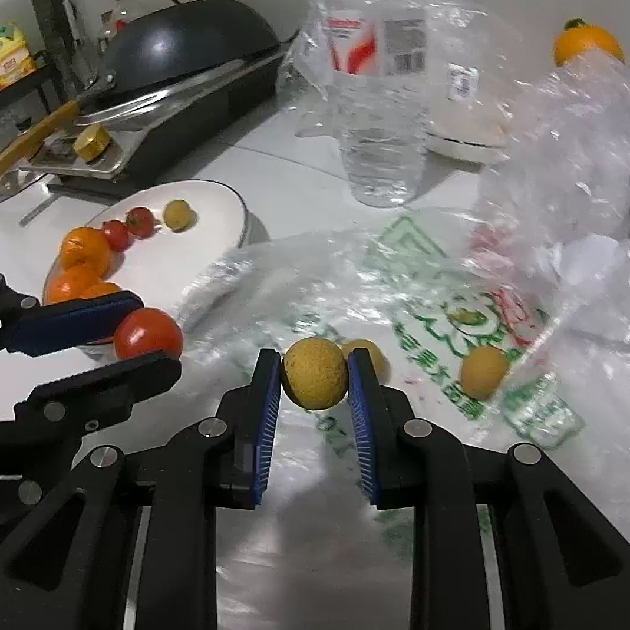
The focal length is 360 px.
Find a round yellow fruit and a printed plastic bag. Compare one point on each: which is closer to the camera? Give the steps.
Round yellow fruit: pixel (313, 373), depth ≈ 11.2 cm
Printed plastic bag: pixel (436, 303), depth ≈ 20.8 cm
Compare the depths: 11.2 < 20.8
Closer: round yellow fruit
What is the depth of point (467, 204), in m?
0.277
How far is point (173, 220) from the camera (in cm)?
28.4
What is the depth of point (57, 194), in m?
0.442
